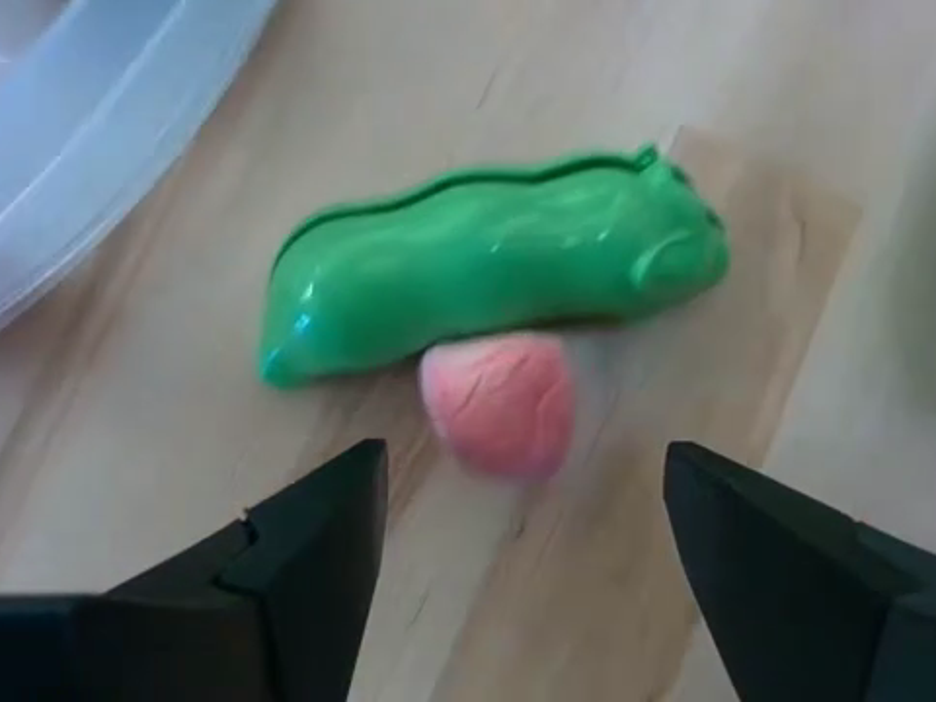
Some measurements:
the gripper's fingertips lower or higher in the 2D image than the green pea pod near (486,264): lower
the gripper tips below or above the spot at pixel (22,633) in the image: above
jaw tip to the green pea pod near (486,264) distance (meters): 0.04
